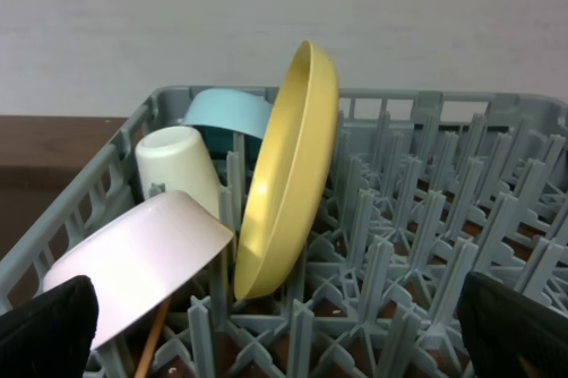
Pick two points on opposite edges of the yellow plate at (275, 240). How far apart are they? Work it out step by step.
True size ≈ 14.5 cm
Edge pixels: (257, 295), (324, 53)
Size in the image = sqrt((324 - 257)^2 + (295 - 53)^2) = 251 px
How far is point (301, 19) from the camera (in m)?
0.541
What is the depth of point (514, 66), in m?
0.567
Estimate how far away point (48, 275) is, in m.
0.197
